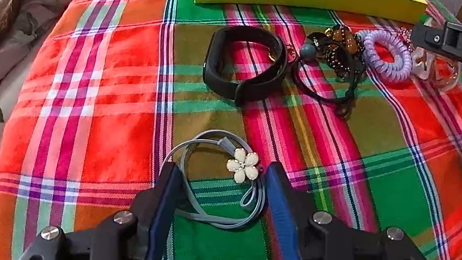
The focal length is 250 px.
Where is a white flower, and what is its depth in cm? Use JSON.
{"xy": [242, 165], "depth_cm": 12.7}
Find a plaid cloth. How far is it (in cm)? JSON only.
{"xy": [114, 90], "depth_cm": 15.6}
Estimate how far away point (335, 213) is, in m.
0.112
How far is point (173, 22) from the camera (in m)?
0.200
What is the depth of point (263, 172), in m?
0.128
